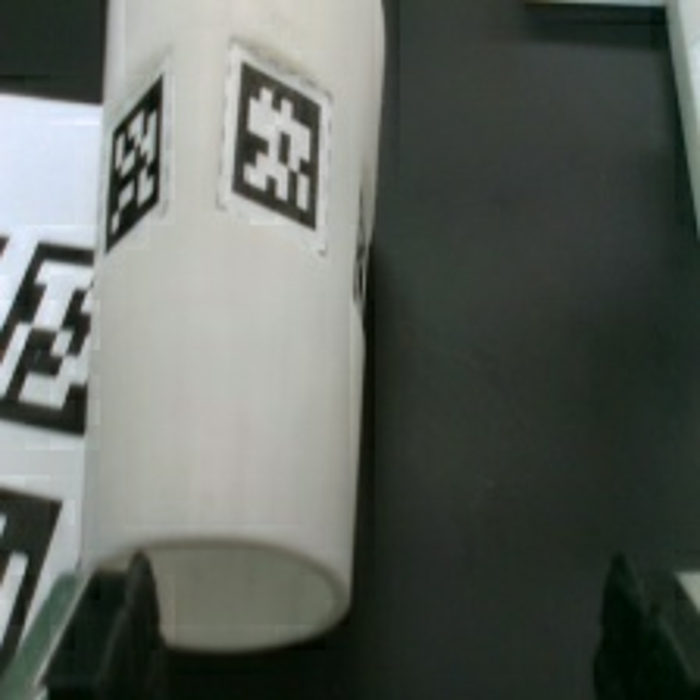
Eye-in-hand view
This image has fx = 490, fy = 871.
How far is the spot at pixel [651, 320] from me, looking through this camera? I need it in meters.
approximately 0.173 m
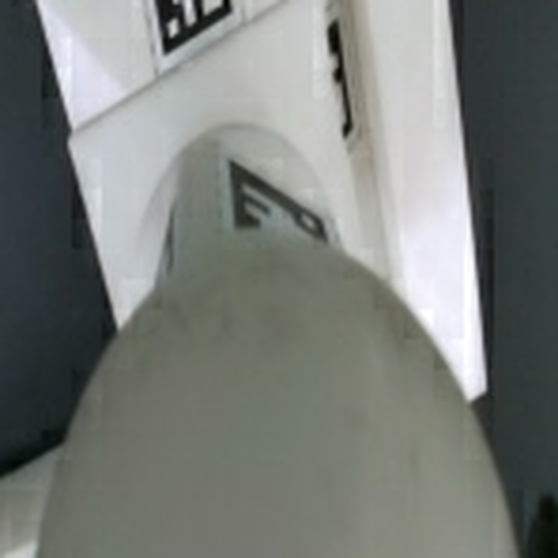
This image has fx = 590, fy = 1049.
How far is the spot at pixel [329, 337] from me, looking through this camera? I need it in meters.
approximately 0.067 m
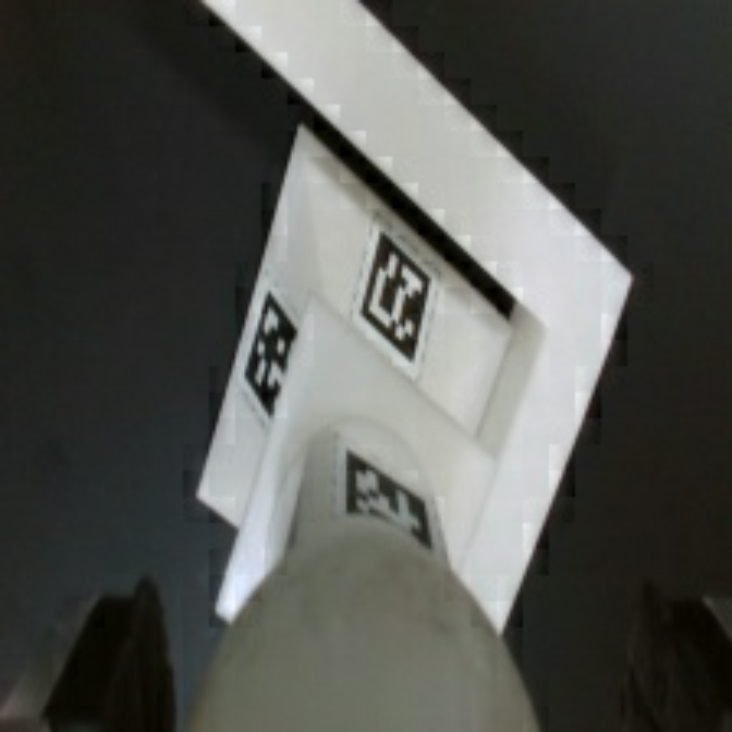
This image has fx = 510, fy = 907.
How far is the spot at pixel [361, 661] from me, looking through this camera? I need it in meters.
approximately 0.064 m
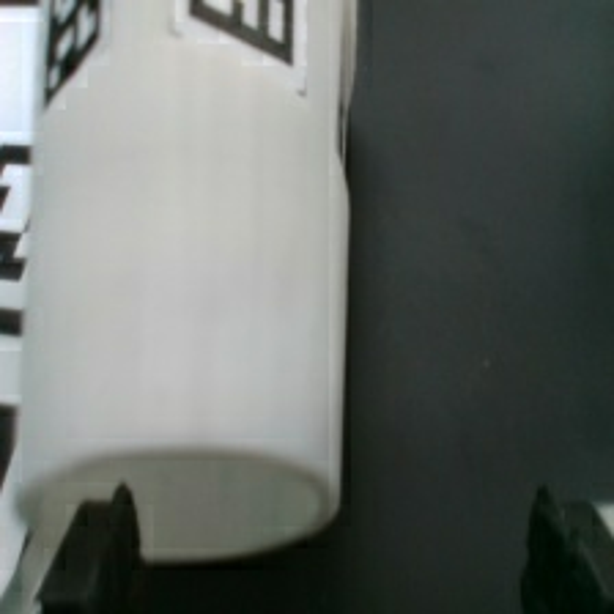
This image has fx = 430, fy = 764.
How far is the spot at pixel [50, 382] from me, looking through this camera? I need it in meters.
approximately 0.070 m
